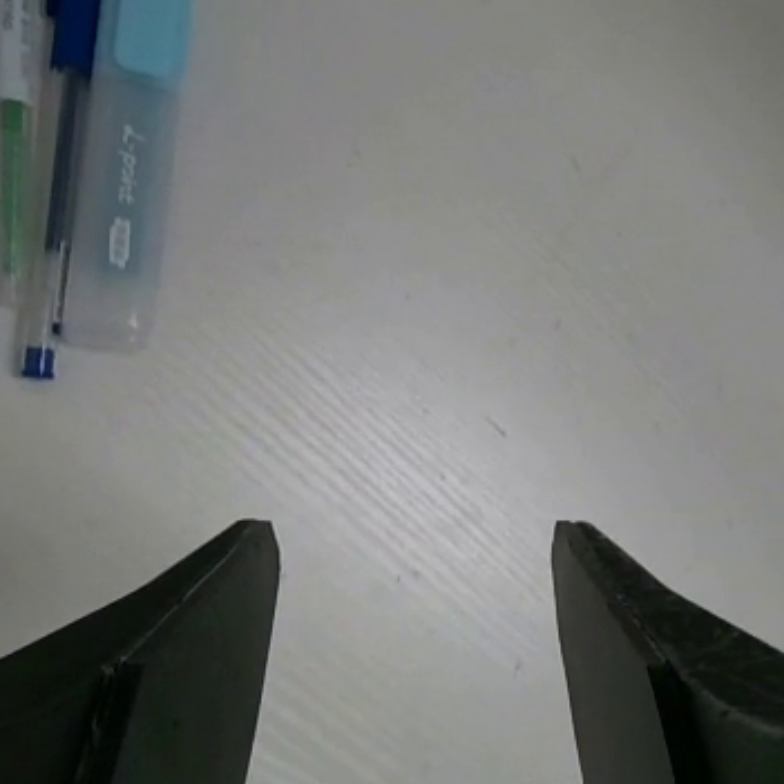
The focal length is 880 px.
Is the light blue cap at (146, 3) found on the right side of the jaws from the camera's view?
[A] Yes
[B] No
Answer: B
How far is it, along the gripper's heading, from the fingertips to the light blue cap at (146, 3)?
[A] 68.9 cm
[B] 33.6 cm
[C] 16.4 cm
Answer: C
